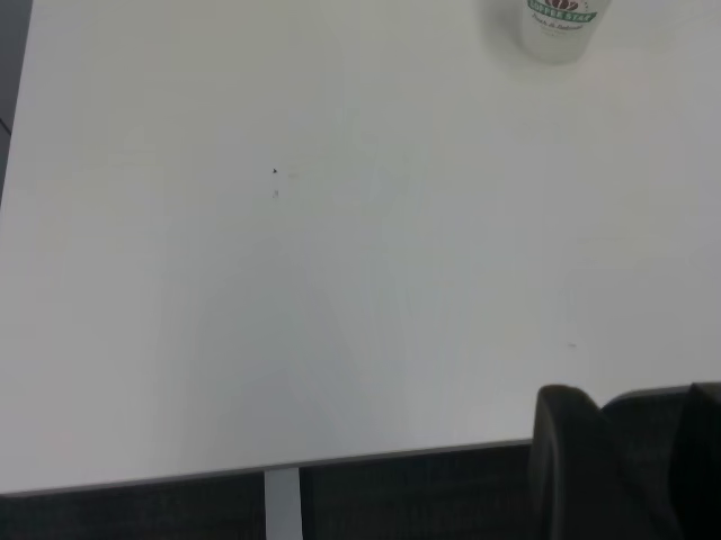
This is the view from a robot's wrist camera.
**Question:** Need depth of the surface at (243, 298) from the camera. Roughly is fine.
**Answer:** 53 cm

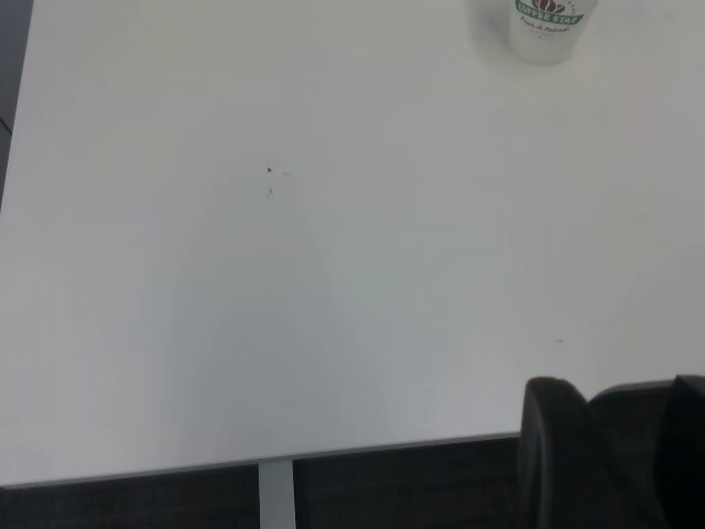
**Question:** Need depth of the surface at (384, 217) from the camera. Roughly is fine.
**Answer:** 55 cm

